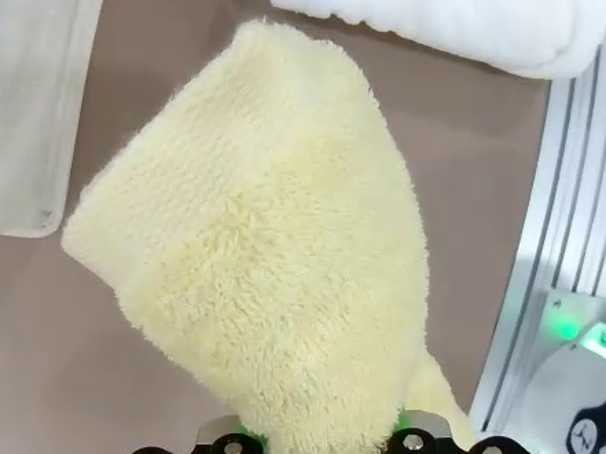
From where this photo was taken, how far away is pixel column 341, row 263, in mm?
105 mm
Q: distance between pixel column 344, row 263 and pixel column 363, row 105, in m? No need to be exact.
0.04 m
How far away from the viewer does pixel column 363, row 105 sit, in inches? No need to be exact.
4 in
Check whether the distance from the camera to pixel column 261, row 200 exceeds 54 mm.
yep
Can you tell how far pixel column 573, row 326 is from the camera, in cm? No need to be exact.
49 cm
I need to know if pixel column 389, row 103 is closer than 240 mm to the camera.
nope
